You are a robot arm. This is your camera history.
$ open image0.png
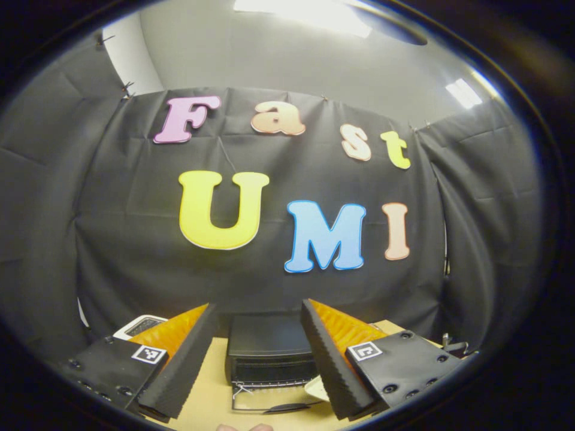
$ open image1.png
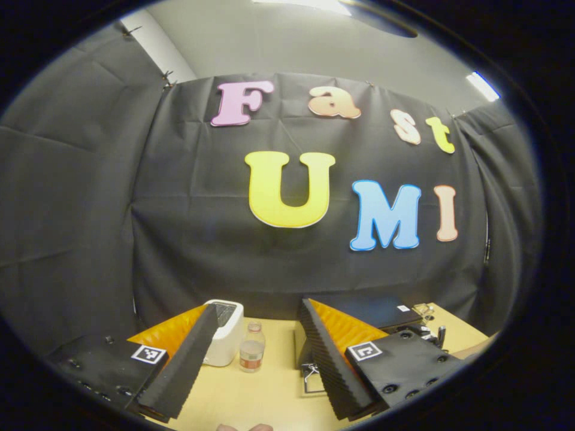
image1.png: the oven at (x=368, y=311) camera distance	47.1 centimeters
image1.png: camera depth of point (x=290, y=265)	71.6 centimeters
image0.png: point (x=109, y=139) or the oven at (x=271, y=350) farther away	point (x=109, y=139)
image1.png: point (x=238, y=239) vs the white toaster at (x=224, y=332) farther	point (x=238, y=239)
